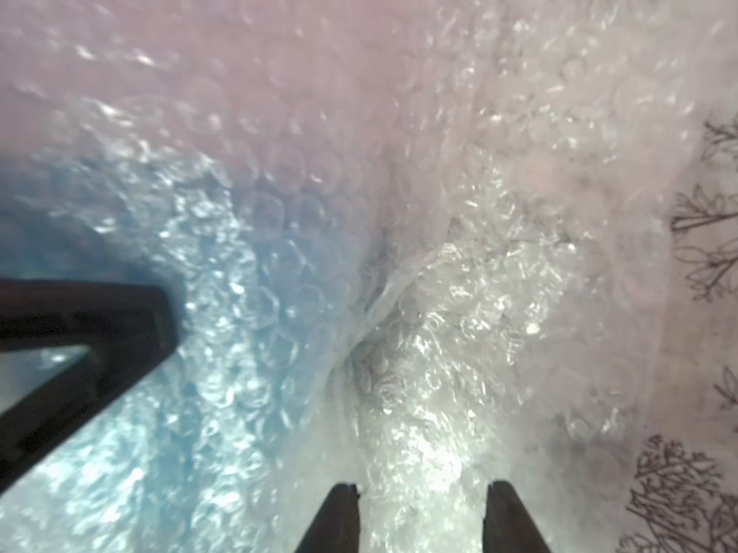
The distance separating the bubble wrap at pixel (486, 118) from the fingertips is 0.095 meters.
